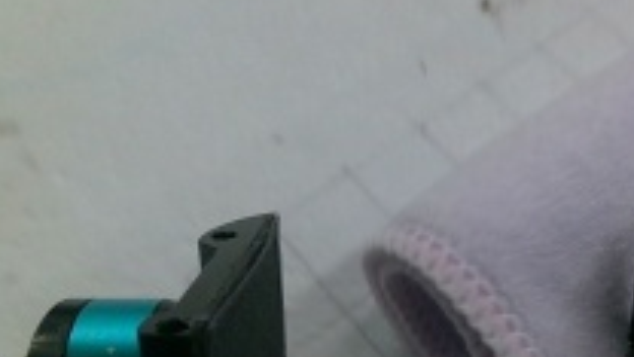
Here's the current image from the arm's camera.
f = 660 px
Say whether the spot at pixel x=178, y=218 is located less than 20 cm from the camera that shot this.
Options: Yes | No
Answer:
Yes
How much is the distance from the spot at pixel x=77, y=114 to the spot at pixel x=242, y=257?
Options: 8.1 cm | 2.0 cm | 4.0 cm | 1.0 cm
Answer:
8.1 cm
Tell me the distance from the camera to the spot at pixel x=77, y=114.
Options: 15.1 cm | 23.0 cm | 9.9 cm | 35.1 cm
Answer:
15.1 cm
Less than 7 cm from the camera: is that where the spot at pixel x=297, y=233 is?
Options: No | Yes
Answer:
No
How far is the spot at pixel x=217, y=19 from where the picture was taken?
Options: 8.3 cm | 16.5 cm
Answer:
16.5 cm
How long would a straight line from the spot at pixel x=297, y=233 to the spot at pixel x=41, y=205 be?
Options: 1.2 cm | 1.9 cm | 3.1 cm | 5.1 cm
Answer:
5.1 cm
